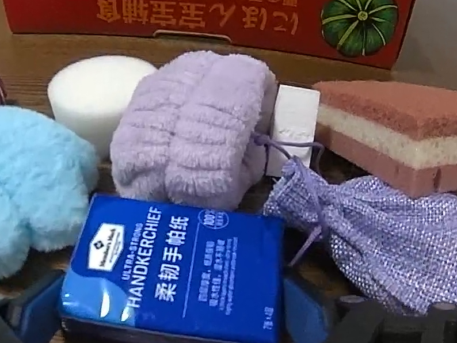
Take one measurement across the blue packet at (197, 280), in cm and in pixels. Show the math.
Physical size ≈ 6.5 cm
Endpoints: (70, 264), (280, 292)
Apparent size = √((280 - 70)² + (292 - 264)²) = 212 px
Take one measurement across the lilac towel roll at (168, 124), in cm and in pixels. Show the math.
Physical size ≈ 5.4 cm
Endpoints: (121, 118), (252, 135)
Apparent size = √((252 - 121)² + (135 - 118)²) = 132 px
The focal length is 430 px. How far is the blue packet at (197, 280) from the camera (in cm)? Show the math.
Distance from the camera = focal length · physical size / apparent size = 430 · 6.5 / 212 = 13.2 cm
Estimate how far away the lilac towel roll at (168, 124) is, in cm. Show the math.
Distance from the camera = focal length · physical size / apparent size = 430 · 5.4 / 132 = 17.6 cm
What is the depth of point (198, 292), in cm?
12.4
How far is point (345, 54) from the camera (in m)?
0.297
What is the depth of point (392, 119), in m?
0.148
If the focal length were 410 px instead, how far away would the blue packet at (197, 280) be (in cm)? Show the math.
Distance from the camera = focal length · physical size / apparent size = 410 · 6.5 / 212 = 12.6 cm
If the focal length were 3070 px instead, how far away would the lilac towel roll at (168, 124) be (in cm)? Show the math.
Distance from the camera = focal length · physical size / apparent size = 3070 · 5.4 / 132 = 125.6 cm
